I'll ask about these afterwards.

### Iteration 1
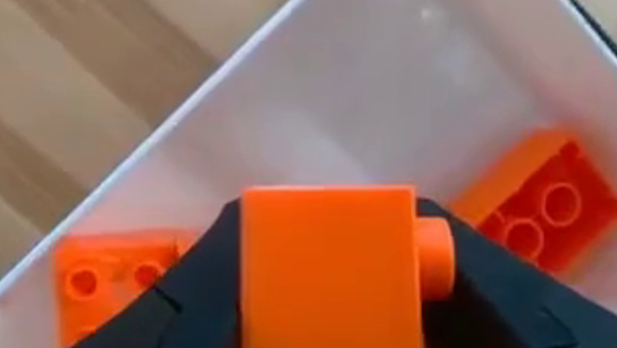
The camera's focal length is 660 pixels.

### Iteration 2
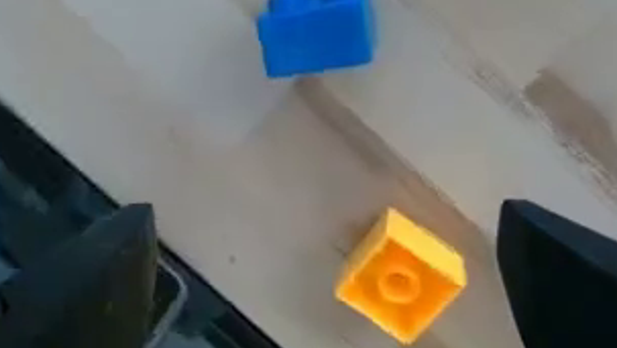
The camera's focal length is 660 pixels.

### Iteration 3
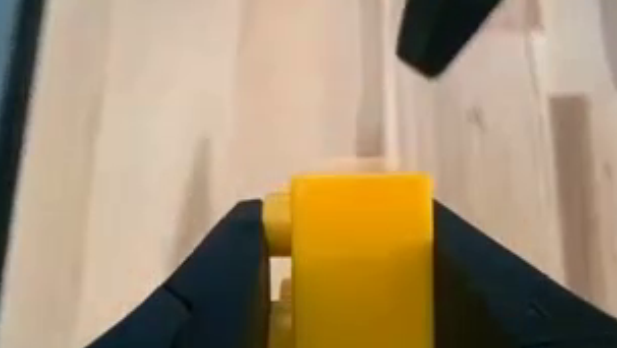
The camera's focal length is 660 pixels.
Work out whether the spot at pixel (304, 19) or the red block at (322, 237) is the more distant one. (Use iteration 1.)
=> The spot at pixel (304, 19).
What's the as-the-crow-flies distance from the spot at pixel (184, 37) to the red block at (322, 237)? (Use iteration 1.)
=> Around 0.135 m.
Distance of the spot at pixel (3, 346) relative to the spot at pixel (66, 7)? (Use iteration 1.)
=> Around 0.105 m.
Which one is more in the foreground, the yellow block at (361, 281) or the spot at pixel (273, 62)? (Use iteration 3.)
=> The yellow block at (361, 281).
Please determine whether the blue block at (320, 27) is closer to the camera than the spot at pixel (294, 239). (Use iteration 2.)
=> Yes.
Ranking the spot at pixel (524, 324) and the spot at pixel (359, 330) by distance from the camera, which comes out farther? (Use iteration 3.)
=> The spot at pixel (359, 330).
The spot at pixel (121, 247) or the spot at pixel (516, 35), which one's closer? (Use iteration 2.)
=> The spot at pixel (121, 247).
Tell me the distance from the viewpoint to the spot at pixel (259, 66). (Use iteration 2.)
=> Around 0.228 m.
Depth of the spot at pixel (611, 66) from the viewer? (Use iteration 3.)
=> Around 0.359 m.
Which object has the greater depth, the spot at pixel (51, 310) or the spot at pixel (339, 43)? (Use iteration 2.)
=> The spot at pixel (339, 43).
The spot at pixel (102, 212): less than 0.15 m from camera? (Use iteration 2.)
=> No.
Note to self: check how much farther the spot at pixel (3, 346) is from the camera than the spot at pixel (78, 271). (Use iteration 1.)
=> Around 0.027 m.
